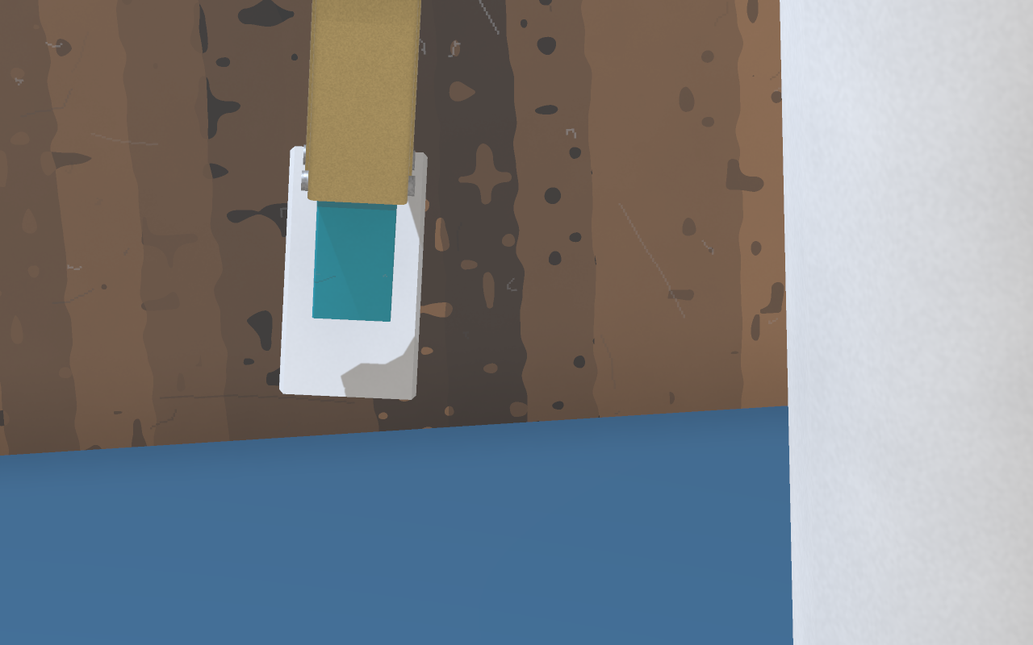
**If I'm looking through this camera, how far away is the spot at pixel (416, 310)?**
~794 millimeters

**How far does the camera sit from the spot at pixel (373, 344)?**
~794 millimeters

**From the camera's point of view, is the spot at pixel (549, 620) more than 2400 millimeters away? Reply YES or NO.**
NO

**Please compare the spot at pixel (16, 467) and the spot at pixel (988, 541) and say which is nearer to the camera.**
the spot at pixel (988, 541)

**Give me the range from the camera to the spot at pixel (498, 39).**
~1247 millimeters

